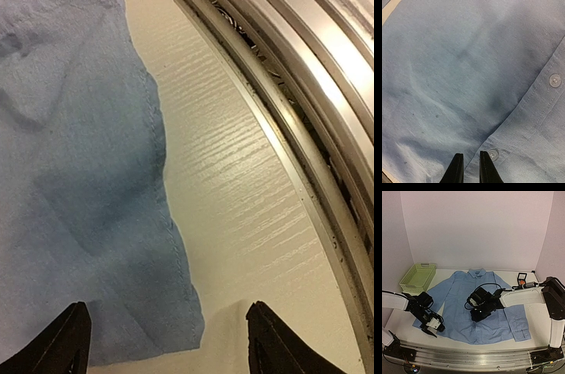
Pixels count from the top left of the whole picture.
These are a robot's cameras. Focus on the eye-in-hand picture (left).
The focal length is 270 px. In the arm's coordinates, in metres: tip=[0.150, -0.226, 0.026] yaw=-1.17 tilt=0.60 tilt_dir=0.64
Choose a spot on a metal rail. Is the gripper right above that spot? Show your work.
Metal rail: at (346, 156)
Going straight down, the gripper lands at: (175, 303)
Error right in the image ≈ 0.086 m
Error up in the image ≈ 0.068 m
Image right, in the arm's axes = (cos(yaw), sin(yaw)) = (cos(-1.17), sin(-1.17)) = (0.390, -0.921)
Image up, in the arm's axes = (-sin(yaw), cos(yaw)) = (0.921, 0.390)
Move = error right × image right + error up × image up = 0.086 × (0.390, -0.921) + 0.068 × (0.921, 0.390) = (0.096, -0.053) m
New position = tip + move = (0.150, -0.226) + (0.096, -0.053) = (0.246, -0.279) m
Distance to move = √(0.096² + (-0.053)²) = 0.110 m
Lined up (within 0.02 m)? 0.110 ≥ 0.02, so no
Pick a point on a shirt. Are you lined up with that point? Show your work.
Shirt: at (43, 195)
Going straight down, the gripper lands at: (175, 303)
Error right in the image ≈ -0.069 m
Error up in the image ≈ 0.051 m
Image right, in the arm's axes = (cos(yaw), sin(yaw)) = (cos(-1.17), sin(-1.17)) = (0.390, -0.921)
Image up, in the arm's axes = (-sin(yaw), cos(yaw)) = (0.921, 0.390)
Move = error right × image right + error up × image up = -0.069 × (0.390, -0.921) + 0.051 × (0.921, 0.390) = (0.020, 0.083) m
New position = tip + move = (0.150, -0.226) + (0.020, 0.083) = (0.170, -0.143) m
Distance to move = √(0.020² + 0.083²) = 0.085 m
Lined up (within 0.02 m)? 0.085 ≥ 0.02, so no
